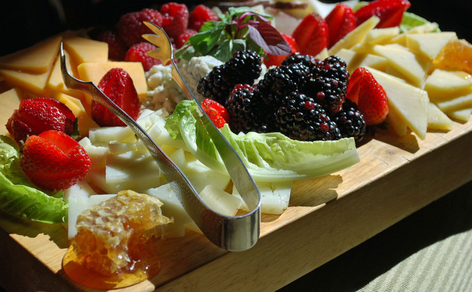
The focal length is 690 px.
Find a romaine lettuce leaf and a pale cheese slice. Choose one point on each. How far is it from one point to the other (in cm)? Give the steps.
Romaine lettuce leaf: pixel (262, 150), depth ≈ 34.7 cm
Pale cheese slice: pixel (405, 102), depth ≈ 39.6 cm
Difference in the image plane ≈ 8.9 cm
Depth difference = 39.6 - 34.7 = 4.9 cm
Distance = sqrt(difference in the image plane^2 + depth difference^2) = sqrt(8.9^2 + 4.9^2) = 10.2 cm
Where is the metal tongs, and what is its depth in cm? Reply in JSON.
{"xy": [179, 183], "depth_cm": 30.8}
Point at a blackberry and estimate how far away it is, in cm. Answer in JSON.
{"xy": [305, 119], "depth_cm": 35.5}
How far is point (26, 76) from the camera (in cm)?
41.0
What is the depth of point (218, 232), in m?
0.295
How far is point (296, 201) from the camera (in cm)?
34.0
